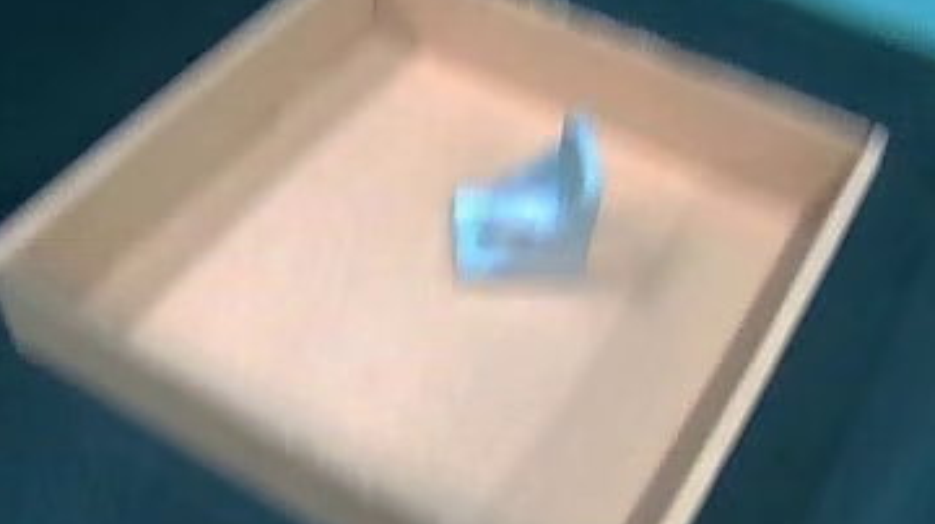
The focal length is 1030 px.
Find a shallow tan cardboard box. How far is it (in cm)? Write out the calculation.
Location: (232, 271)
Edges: (159, 95), (743, 419)
Size in the image = √((743 - 159)² + (419 - 95)²) = 668 px
Real size ≈ 20.4 cm
Depth = focal length × real size / size in the image = 1030 × 20.4 / 668 = 31.5 cm
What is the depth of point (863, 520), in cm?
29.3
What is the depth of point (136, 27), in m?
0.42
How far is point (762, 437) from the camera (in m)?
0.31
